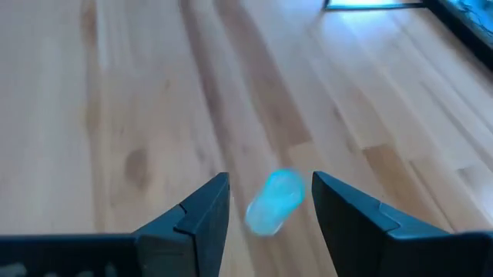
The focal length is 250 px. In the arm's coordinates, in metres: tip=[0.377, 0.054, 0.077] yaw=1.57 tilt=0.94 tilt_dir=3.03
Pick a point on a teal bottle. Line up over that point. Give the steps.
Teal bottle: at (274, 201)
Going straight down, the gripper lands at: (256, 212)
Offset right in the picture ≈ 0.007 m
Offset up in the picture ≈ 0.001 m
Picture right, in the arm's axes = (cos(yaw), sin(yaw)) = (cos(1.57), sin(1.57)) = (0.001, 1.000)
Picture up, in the arm's axes = (-sin(yaw), cos(yaw)) = (-1.000, 0.001)
Move = offset right * picture right + offset up * picture up = 0.007 * (0.001, 1.000) + 0.001 * (-1.000, 0.001) = (-0.001, 0.007) m
Target = tip + move = (0.377, 0.054) + (-0.001, 0.007) = (0.376, 0.061) m
Distance to move = sqrt((-0.001)^2 + 0.007^2) = 0.007 m
Lined up before moving (within 0.02 m)? 0.007 < 0.02, so yes
